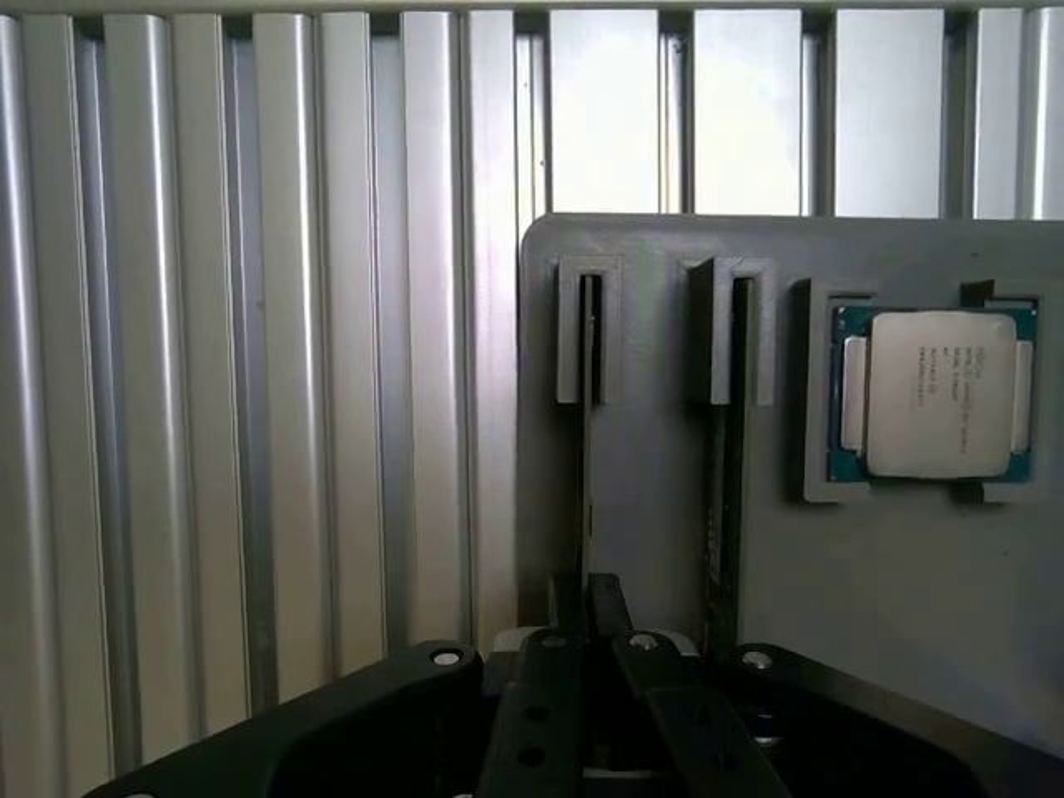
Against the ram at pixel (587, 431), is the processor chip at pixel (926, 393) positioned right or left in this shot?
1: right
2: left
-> 1
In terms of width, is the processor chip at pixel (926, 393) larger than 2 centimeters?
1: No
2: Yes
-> 2
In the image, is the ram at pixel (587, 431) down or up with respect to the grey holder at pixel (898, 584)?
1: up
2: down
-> 1
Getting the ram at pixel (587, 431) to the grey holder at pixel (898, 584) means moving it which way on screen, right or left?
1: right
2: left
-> 1
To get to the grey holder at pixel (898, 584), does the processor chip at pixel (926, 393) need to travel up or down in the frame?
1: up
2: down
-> 2
